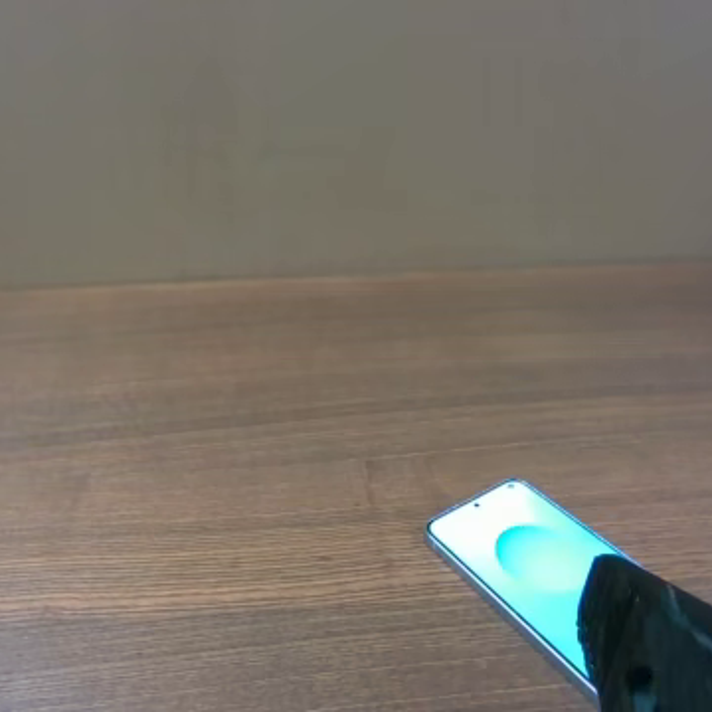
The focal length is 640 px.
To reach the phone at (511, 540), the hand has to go right.
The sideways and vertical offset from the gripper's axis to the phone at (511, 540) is 11.3 cm right and 14.7 cm down.
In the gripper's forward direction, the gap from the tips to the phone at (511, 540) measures 17.2 cm.
